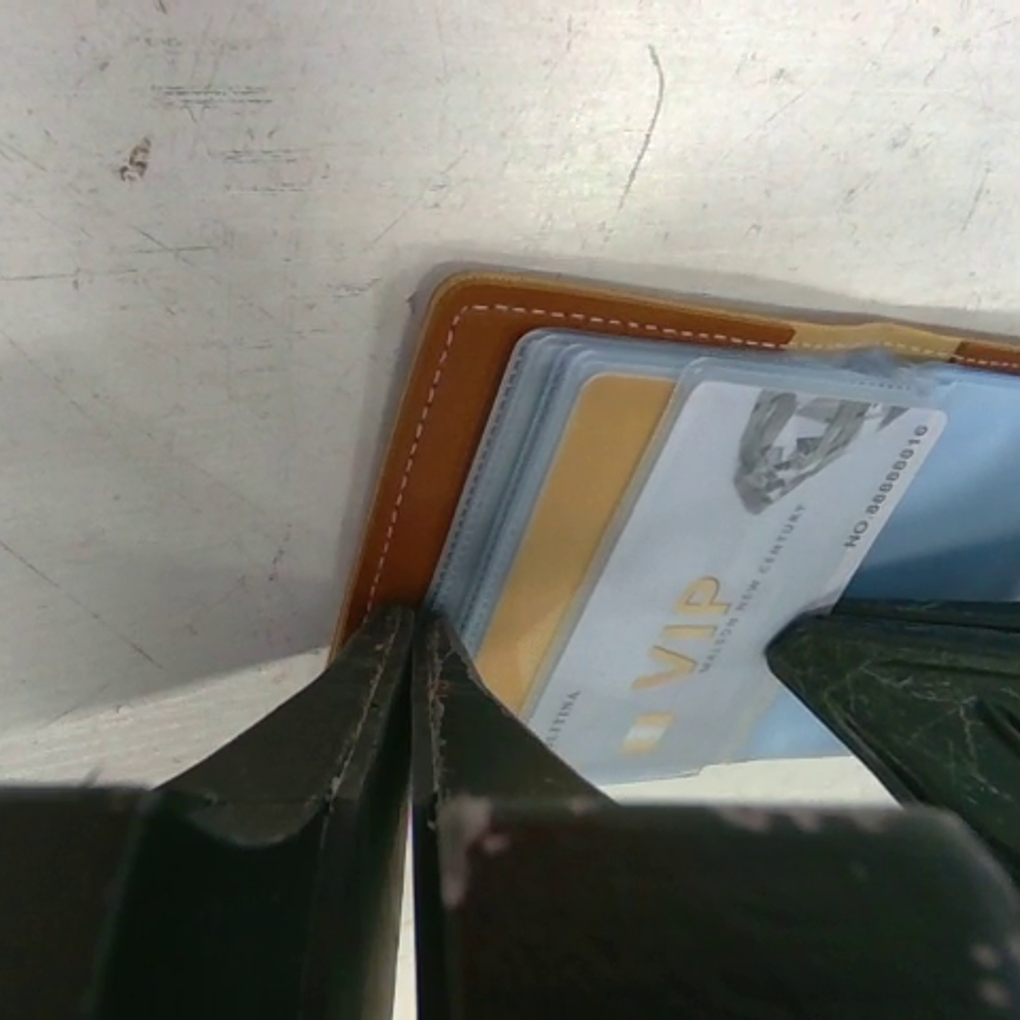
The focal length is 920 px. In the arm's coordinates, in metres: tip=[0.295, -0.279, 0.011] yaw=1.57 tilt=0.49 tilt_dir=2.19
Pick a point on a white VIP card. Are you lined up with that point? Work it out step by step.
White VIP card: pixel (776, 477)
Where the gripper would land: (401, 608)
Offset right in the image ≈ 0.058 m
Offset up in the image ≈ 0.021 m
Image right, in the arm's axes = (cos(yaw), sin(yaw)) = (cos(1.57), sin(1.57)) = (0.001, 1.000)
Image up, in the arm's axes = (-sin(yaw), cos(yaw)) = (-1.000, 0.001)
Move = offset right × image right + offset up × image up = 0.058 × (0.001, 1.000) + 0.021 × (-1.000, 0.001) = (-0.021, 0.058) m
Goal = tip + move = (0.295, -0.279) + (-0.021, 0.058) = (0.274, -0.221) m
Length of the move = √((-0.021)² + 0.058²) = 0.062 m
Lined up (within 0.02 m)? 0.062 ≥ 0.02, so no
